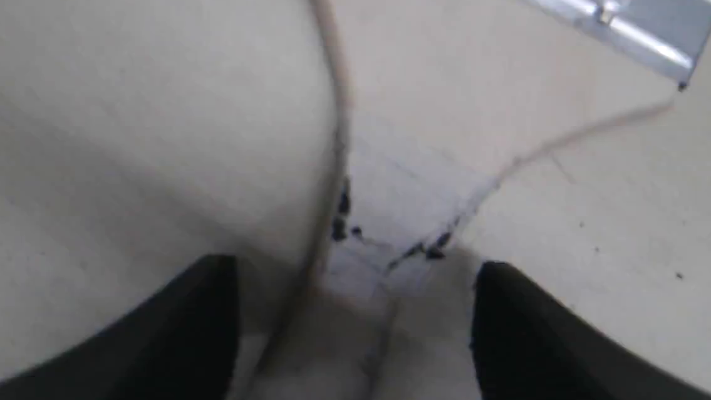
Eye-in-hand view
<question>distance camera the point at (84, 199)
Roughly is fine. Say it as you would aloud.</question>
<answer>One hundred thirteen millimetres.</answer>
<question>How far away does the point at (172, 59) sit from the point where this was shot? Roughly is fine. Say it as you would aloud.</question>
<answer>One hundred thirteen millimetres.</answer>
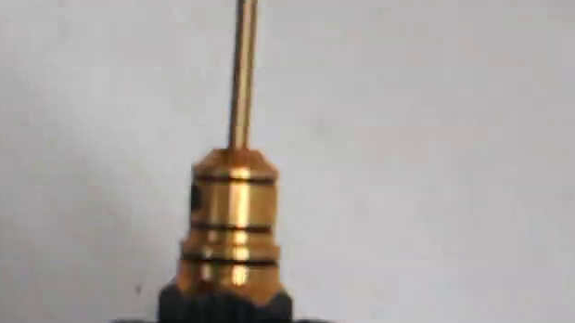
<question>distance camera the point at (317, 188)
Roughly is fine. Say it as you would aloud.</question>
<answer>One hundred ninety millimetres.</answer>
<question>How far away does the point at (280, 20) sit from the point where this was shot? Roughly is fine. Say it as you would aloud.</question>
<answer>One hundred eighty-six millimetres.</answer>
